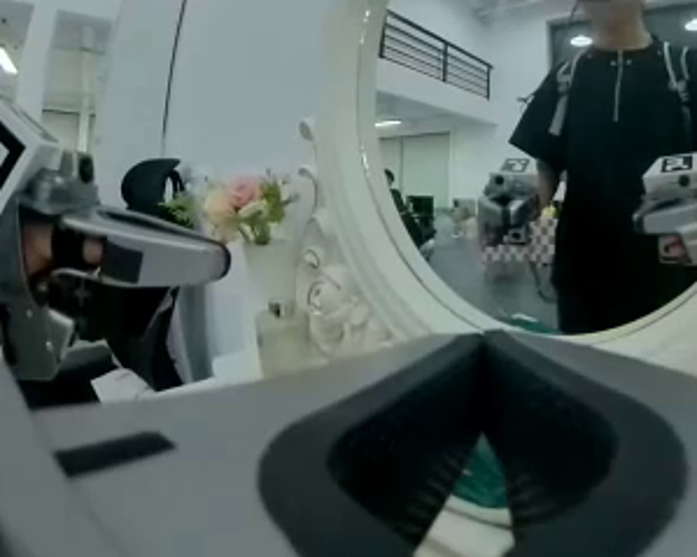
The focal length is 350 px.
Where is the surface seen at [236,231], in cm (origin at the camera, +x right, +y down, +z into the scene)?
(-16.7, -6.3, 54.8)

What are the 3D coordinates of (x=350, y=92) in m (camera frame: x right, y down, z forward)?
(-0.008, -0.229, 0.410)

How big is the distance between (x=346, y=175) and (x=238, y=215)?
172mm

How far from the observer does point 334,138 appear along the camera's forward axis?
1.386 ft

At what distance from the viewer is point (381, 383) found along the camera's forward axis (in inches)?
3.25

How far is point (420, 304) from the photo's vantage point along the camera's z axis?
36.5cm

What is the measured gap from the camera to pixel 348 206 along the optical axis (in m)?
0.41

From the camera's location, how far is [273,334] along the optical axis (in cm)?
48.2

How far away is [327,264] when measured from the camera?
1.569ft

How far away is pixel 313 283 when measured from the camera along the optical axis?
0.49 m

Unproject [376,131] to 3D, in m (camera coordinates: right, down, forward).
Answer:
(0.028, -0.181, 0.421)

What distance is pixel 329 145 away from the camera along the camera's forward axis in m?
0.43

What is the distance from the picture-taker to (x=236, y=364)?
20.61 inches
